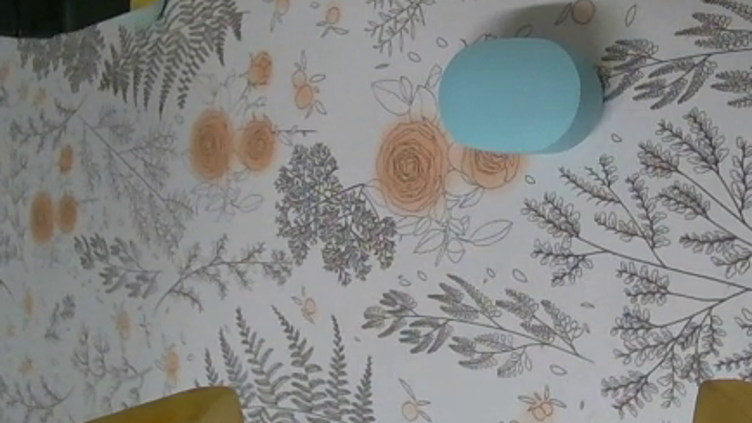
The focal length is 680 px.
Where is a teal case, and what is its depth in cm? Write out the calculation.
Location: (520, 94)
Endpoints: (437, 95), (603, 95)
Size in the image = 603 - 437 = 166 px
Physical size ~ 6.1 cm
Depth = focal length * physical size / size in the image = 680 * 6.1 / 166 = 25.0 cm
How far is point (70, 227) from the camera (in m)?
0.473
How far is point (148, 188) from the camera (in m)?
0.416
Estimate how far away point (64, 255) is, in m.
0.476
